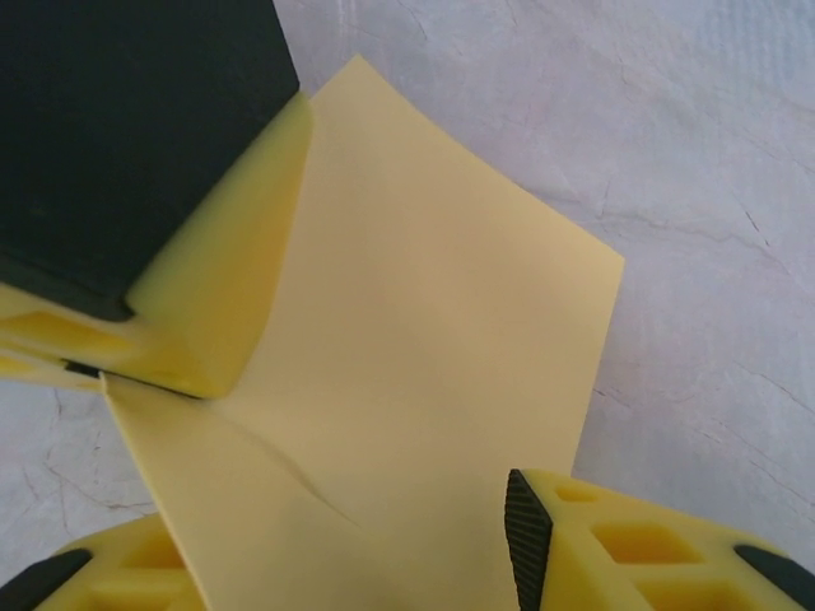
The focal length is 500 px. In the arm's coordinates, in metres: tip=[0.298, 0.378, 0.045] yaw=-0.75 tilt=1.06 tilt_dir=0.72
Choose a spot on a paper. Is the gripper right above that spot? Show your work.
Paper: pixel (423, 365)
Where the gripper would land: (393, 519)
Error right in the picture ≈ 0.009 m
Error up in the picture ≈ 0.041 m
Picture right, in the arm's axes = (cos(yaw), sin(yaw)) = (cos(-0.75), sin(-0.75)) = (0.732, -0.682)
Picture up, in the arm's axes = (-sin(yaw), cos(yaw)) = (0.682, 0.732)
Move = error right × picture right + error up × picture up = 0.009 × (0.732, -0.682) + 0.041 × (0.682, 0.732) = (0.035, 0.024) m
New position = tip + move = (0.298, 0.378) + (0.035, 0.024) = (0.333, 0.402) m
Distance to move = √(0.035² + 0.024²) = 0.042 m
Lined up (within 0.02 m)? 0.042 ≥ 0.02, so no
